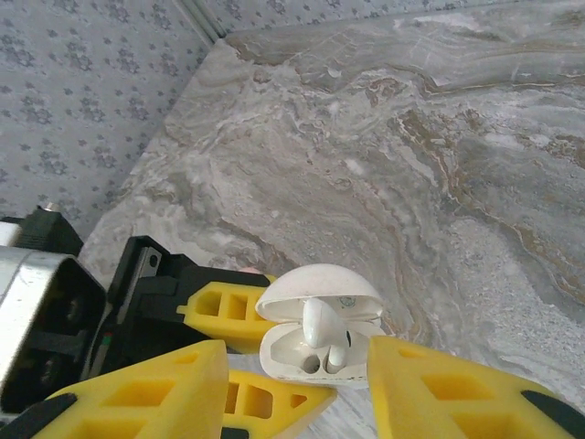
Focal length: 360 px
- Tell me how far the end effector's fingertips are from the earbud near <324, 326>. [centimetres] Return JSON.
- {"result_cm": 3}
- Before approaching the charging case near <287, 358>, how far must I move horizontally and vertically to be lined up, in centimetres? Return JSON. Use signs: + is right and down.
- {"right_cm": 0, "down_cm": 3}
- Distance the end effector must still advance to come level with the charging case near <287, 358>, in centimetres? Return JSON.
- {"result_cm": 3}
